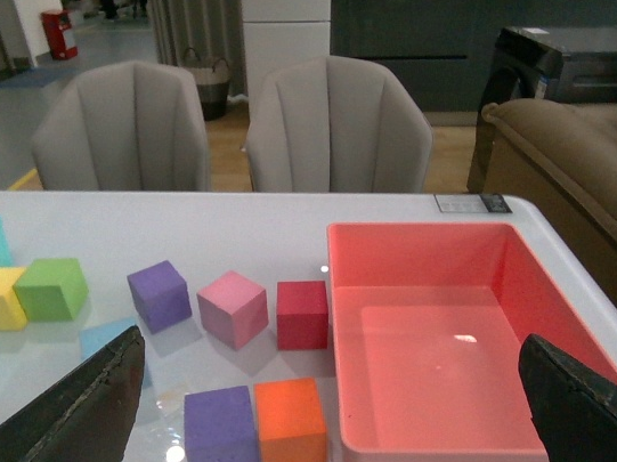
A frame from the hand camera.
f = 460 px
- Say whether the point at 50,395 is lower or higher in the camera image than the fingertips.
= lower
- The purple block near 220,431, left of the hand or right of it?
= left
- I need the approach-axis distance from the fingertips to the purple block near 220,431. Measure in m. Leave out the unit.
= 0.185
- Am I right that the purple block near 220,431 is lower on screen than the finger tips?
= yes
